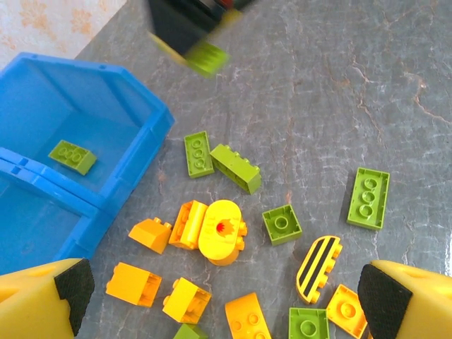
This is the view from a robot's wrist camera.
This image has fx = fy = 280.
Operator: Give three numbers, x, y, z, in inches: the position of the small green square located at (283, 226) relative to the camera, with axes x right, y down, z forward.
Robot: (2.5, 2.3, 11.5)
